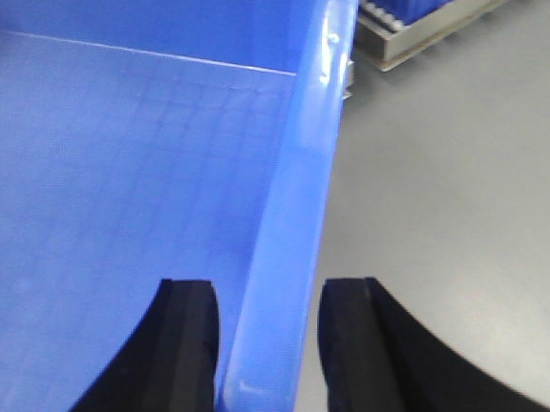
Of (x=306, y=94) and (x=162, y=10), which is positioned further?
(x=162, y=10)

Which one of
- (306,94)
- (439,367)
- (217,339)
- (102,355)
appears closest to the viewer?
(439,367)

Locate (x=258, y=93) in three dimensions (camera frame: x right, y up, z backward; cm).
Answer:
(-1.3, 8.6, -35.5)

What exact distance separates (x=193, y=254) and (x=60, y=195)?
10.3 cm

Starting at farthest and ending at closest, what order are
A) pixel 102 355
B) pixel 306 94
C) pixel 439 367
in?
pixel 102 355
pixel 306 94
pixel 439 367

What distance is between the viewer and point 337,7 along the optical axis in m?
0.201

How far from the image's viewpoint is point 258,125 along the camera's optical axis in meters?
0.338

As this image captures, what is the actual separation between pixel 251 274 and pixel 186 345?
0.199 feet

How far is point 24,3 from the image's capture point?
359 mm

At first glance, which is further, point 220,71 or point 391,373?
point 220,71

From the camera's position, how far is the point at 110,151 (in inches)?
11.91

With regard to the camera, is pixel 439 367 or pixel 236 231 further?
pixel 236 231

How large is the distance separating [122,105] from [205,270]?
143mm

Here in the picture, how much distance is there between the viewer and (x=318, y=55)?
176mm

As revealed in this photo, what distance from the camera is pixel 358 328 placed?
0.311 feet

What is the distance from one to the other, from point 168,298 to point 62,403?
22.2 cm

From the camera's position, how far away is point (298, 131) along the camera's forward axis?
153 mm

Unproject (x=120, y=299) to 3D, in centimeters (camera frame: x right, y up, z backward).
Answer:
(-9.2, -5.6, -28.3)

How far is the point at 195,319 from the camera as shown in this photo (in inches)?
3.84

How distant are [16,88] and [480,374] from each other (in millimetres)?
387

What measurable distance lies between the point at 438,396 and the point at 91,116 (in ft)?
1.018

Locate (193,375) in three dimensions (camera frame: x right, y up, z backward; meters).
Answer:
(-0.014, -0.029, -0.083)

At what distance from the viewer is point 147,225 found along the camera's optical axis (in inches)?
11.44
